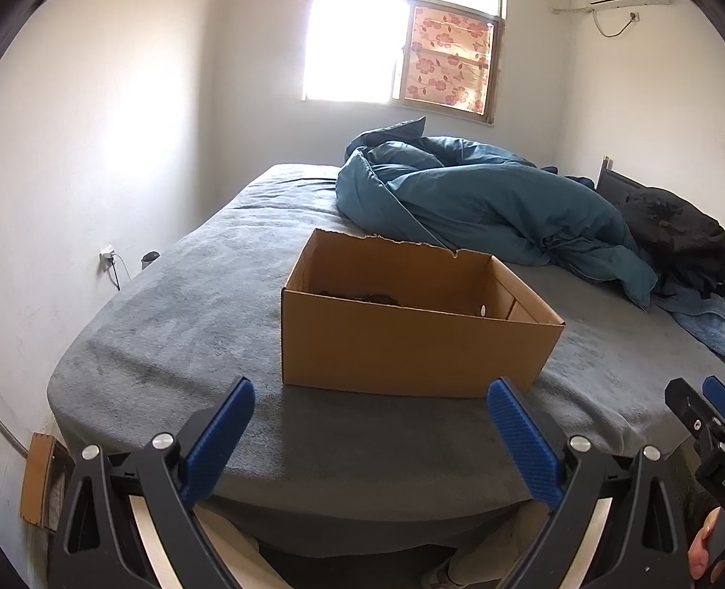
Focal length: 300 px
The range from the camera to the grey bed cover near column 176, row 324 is 35.2 centimeters.
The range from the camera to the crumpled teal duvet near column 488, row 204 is 70.6 centimeters.
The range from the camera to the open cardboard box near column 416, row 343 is 27.0 centimeters.
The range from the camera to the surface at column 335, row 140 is 191.0 centimeters.
